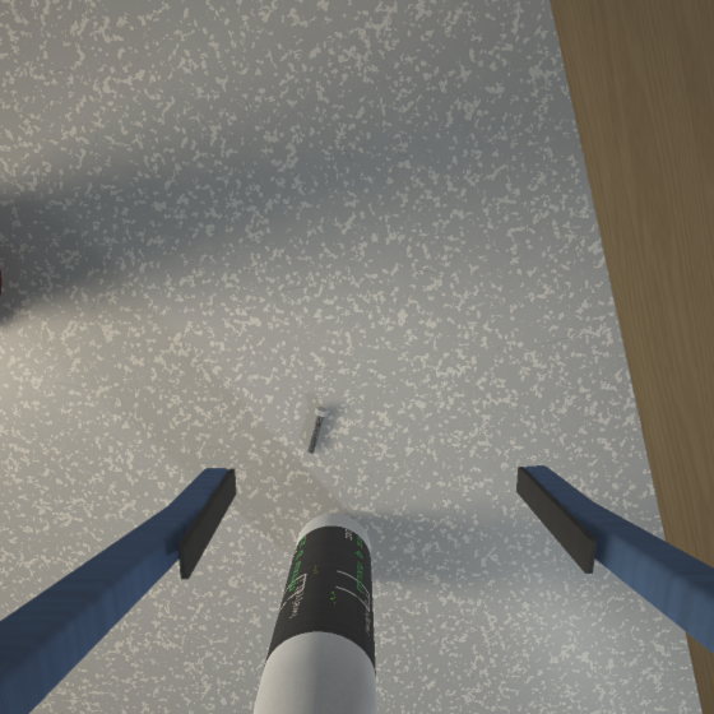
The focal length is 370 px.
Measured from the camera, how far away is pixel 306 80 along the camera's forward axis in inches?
8.89

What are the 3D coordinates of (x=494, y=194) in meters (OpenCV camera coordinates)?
(0.087, -0.103, 0.235)

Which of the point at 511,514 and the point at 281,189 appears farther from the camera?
the point at 511,514

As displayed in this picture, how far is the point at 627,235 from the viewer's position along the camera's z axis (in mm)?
994

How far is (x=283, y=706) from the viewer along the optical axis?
0.485ft

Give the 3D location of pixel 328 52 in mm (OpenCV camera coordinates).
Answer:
(-17, -184, 223)

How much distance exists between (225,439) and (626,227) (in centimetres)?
116.8

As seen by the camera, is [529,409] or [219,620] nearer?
[529,409]

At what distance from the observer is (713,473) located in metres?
1.09

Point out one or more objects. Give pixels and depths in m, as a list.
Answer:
- bolt [316, 427]: 0.253 m
- bottle [324, 626]: 0.176 m

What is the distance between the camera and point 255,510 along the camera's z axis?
269 mm

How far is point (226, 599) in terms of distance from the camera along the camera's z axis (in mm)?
280

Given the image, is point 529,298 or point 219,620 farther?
point 219,620

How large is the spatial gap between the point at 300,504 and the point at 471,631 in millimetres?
166

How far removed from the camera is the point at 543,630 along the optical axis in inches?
11.11

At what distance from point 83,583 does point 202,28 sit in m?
0.29

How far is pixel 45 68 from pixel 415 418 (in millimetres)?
320

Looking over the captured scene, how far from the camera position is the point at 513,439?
0.26 m
